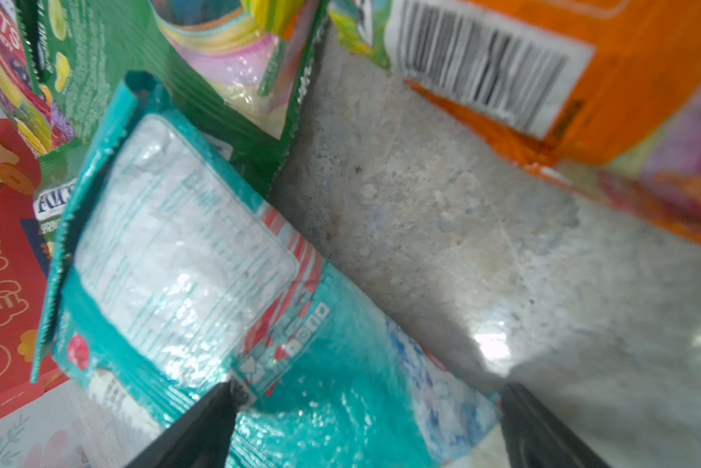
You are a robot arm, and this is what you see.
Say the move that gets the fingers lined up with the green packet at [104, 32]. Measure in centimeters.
Left by 9.6cm, then up by 9.9cm
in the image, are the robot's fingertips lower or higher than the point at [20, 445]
Higher
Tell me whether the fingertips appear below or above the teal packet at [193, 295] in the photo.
Below
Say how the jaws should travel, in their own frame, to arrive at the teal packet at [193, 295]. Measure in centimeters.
Left by 4.9cm, then up by 3.2cm, then forward by 0.9cm
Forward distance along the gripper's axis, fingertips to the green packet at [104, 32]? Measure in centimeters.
About 7.0cm
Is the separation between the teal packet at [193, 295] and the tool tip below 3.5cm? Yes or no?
No
